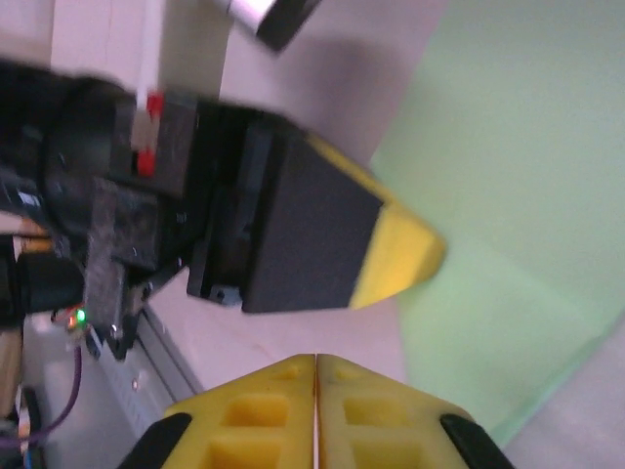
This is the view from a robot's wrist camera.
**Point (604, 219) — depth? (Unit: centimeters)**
~10.8cm

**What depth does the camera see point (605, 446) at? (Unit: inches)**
~4.3in

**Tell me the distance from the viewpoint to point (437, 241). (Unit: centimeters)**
~13.3cm

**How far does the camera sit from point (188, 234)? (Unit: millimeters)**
~110mm

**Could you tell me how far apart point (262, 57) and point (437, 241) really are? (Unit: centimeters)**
~14.1cm

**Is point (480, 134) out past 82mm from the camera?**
yes

